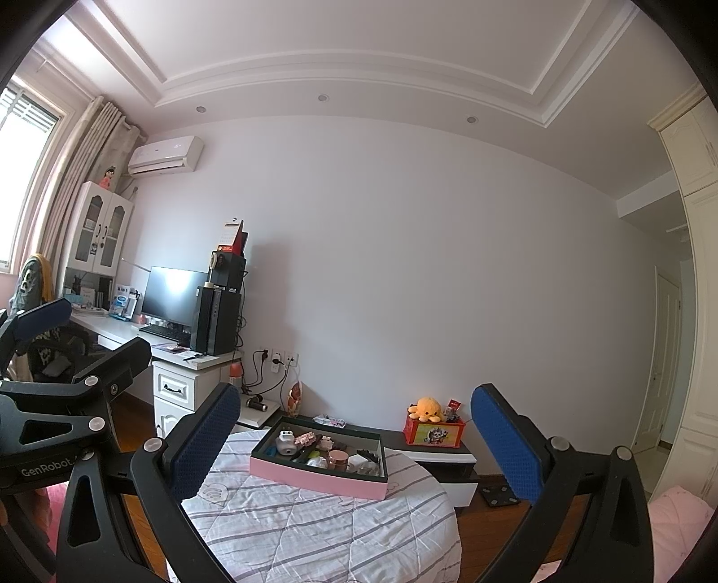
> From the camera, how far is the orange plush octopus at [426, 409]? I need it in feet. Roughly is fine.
5
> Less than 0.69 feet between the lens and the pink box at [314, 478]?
no
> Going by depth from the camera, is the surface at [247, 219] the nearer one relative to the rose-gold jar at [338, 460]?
no
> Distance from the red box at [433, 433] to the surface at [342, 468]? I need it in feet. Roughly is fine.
3
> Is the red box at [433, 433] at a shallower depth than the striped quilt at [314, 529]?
no
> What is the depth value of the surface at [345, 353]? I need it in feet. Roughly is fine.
5
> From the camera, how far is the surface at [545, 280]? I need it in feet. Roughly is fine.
5
